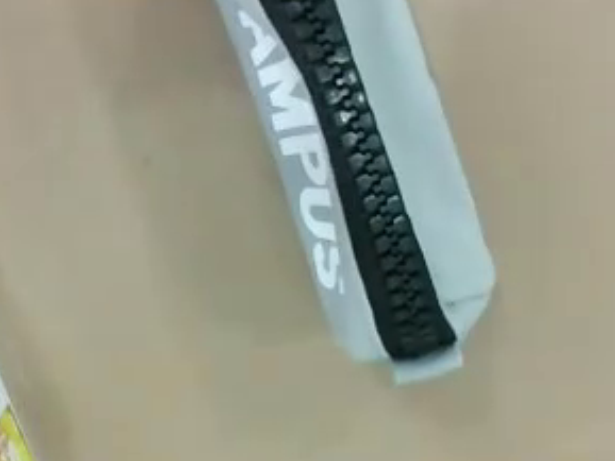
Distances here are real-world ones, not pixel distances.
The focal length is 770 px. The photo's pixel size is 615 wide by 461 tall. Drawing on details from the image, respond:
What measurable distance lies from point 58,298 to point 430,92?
0.213 metres

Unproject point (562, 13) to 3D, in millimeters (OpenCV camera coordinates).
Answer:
(117, -101, 334)

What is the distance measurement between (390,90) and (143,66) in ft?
0.419

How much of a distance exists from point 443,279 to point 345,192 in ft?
0.201

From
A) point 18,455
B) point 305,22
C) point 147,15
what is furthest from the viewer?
point 18,455

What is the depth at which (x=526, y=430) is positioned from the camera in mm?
387

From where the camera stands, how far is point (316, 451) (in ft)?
1.298

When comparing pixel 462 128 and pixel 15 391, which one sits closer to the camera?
pixel 462 128

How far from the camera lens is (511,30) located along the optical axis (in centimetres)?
33.7

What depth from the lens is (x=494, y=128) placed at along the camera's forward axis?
34.9 cm

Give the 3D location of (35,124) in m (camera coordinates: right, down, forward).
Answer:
(-0.130, -0.054, 0.357)

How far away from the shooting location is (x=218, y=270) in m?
0.372

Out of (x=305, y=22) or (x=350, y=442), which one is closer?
(x=305, y=22)

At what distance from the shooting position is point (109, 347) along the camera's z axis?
38.5 cm

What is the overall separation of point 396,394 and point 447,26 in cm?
18.2

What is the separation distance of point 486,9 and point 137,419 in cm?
27.1

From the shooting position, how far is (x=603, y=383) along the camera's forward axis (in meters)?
0.379

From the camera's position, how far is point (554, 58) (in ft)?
1.113

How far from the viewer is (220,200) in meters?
0.363

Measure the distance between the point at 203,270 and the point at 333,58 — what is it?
5.96 inches

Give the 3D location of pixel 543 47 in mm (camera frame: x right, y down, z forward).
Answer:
(108, -85, 338)

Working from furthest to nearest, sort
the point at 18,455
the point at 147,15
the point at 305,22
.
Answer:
the point at 18,455 > the point at 147,15 > the point at 305,22
